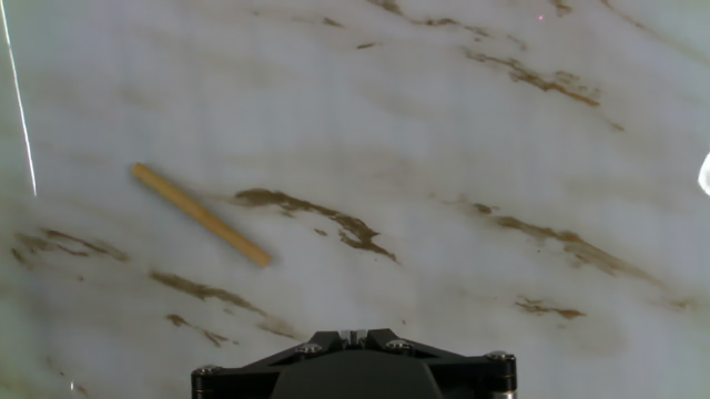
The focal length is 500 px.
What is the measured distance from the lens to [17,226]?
315mm

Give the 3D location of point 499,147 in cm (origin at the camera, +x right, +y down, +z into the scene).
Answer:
(8.8, -3.7, 31.3)

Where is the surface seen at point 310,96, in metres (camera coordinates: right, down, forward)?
(-0.030, -0.068, 0.309)

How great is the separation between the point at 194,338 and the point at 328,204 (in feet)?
0.404

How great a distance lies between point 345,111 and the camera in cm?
31.0

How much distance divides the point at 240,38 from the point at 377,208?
0.440 ft

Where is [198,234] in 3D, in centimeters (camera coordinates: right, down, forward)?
(-10.2, 1.8, 31.8)

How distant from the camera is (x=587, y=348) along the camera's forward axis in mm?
327

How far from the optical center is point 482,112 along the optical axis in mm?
311

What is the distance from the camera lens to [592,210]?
0.317m

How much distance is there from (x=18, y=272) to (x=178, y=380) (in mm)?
122

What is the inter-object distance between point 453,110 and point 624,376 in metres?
0.207

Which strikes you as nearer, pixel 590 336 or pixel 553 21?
pixel 553 21

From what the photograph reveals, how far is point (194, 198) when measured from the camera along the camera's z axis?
31.5 centimetres

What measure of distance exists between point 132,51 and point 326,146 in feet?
0.429

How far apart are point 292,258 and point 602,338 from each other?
8.16 inches

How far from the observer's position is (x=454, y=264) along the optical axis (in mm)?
320

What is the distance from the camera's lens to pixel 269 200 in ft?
1.036

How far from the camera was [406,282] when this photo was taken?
1.055ft

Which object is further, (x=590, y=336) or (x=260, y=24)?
(x=590, y=336)
